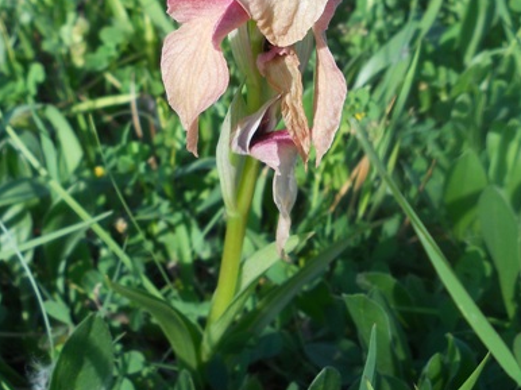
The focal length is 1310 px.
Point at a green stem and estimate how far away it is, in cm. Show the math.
Pixel: (234, 242)
Endpoints: (208, 325), (251, 157)
Apparent span = sqrt((251 - 208)^2 + (325 - 157)^2) = 173 px
Real span: about 4.5 cm
Distance from the camera = focal length * real span / apparent span = 1310 * 4.5 / 173 = 34.1 cm
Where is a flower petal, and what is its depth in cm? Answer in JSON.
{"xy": [197, 50], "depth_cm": 29.0}
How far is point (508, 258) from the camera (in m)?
0.371
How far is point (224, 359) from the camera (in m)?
0.360
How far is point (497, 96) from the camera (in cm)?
43.8
